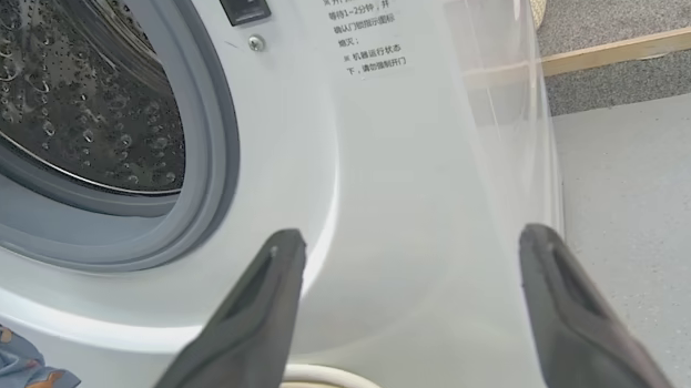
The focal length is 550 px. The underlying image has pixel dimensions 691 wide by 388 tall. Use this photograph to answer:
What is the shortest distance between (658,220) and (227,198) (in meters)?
0.587

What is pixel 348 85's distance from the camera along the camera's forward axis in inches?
10.67

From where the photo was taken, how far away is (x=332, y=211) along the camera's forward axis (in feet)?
1.101

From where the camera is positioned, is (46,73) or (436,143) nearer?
(436,143)

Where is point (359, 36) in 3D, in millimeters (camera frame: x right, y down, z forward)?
(6, -73, 252)

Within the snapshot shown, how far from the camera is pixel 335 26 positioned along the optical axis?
0.827 ft

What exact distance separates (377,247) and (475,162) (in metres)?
0.092

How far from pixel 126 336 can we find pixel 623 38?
819 millimetres

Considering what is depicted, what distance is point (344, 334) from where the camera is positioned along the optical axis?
1.356 feet

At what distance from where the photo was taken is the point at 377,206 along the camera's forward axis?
320 millimetres

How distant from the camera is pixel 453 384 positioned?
419mm

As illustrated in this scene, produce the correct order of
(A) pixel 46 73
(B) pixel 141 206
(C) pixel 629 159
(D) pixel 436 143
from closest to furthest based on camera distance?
(D) pixel 436 143 < (B) pixel 141 206 < (A) pixel 46 73 < (C) pixel 629 159

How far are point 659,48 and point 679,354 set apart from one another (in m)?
0.509

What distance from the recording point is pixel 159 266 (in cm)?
45.9

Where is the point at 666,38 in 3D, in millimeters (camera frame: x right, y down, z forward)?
(509, -248, 807)

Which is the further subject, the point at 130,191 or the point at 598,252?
the point at 598,252

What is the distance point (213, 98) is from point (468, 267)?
18.1 cm

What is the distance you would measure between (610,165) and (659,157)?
7.2cm

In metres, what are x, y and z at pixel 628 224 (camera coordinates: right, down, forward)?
(0.382, 0.043, 0.708)

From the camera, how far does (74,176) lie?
53.3cm

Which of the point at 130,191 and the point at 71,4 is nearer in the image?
the point at 130,191

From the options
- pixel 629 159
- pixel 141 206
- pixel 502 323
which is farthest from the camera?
pixel 629 159

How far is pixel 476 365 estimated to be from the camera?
1.299 ft
